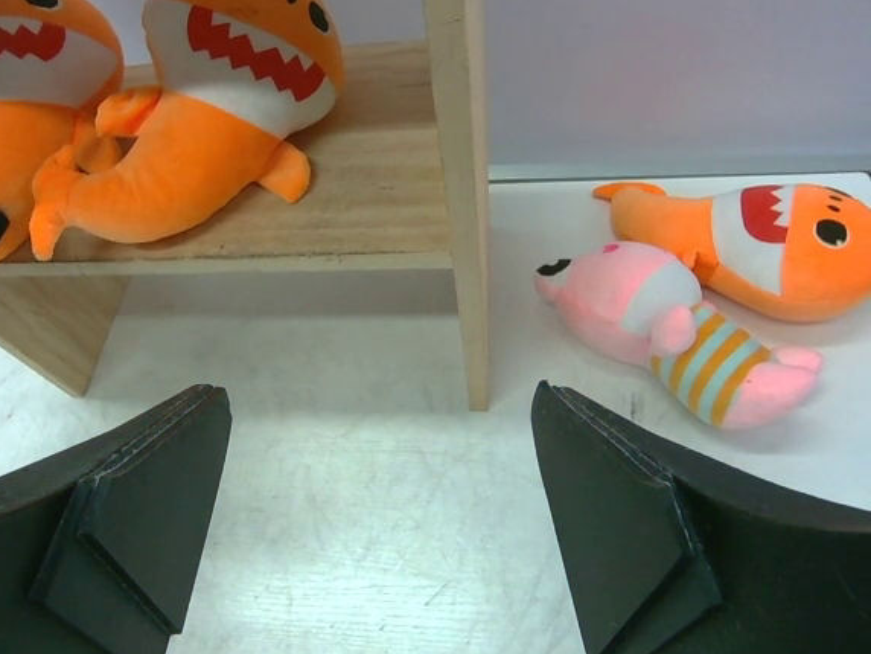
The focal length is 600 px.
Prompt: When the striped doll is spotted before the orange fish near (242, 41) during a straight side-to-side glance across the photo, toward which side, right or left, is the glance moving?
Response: left

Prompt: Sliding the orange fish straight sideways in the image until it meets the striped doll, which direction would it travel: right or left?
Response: right

